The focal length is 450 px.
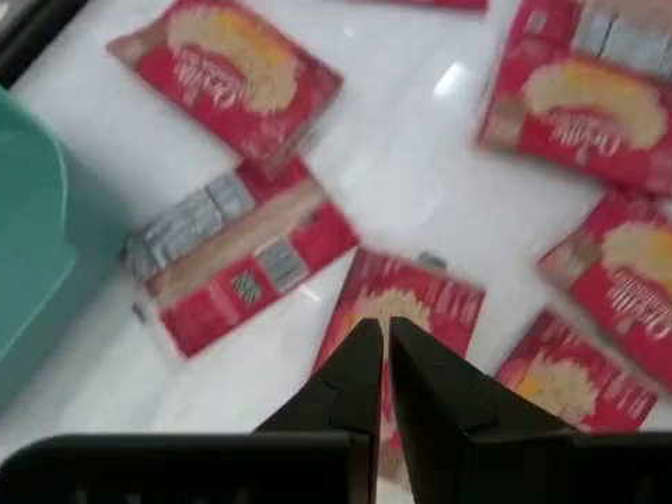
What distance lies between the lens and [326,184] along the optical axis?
0.362m

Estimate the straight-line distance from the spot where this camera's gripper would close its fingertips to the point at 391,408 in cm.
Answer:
24.0

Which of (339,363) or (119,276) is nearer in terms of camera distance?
(339,363)

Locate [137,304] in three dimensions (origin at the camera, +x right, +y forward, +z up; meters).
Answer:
(-0.148, 0.343, -0.039)

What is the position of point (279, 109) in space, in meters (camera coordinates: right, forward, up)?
(-0.044, 0.354, 0.110)

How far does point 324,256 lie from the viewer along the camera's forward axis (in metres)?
0.346

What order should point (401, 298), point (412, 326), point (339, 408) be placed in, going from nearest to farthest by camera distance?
point (339, 408), point (412, 326), point (401, 298)

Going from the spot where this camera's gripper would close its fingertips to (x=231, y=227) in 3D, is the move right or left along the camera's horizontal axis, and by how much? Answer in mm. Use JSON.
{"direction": "left", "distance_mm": 91}

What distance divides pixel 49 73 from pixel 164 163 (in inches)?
4.82

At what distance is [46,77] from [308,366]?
314 millimetres

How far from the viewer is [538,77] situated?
0.361 m

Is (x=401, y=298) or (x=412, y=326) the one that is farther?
(x=401, y=298)

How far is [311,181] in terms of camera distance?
35.2 cm

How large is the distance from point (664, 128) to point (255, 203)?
0.330m

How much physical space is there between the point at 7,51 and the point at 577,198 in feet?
1.532

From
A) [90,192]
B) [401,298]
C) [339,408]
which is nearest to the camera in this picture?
[339,408]

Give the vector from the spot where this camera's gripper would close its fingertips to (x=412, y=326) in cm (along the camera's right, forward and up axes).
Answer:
(0.3, -1.3, 0.4)

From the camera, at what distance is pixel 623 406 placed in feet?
1.079

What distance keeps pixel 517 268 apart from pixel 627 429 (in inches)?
5.58

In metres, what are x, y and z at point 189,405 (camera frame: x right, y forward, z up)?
(-0.109, 0.339, -0.115)

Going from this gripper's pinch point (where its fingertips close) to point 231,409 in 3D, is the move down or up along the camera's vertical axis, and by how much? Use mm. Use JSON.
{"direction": "down", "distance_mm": 98}

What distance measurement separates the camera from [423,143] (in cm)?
36.6

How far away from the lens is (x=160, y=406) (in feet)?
1.113

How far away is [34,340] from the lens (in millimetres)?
298

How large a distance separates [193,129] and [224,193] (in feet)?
0.207

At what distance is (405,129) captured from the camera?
1.207 ft

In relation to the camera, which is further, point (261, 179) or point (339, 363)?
point (261, 179)
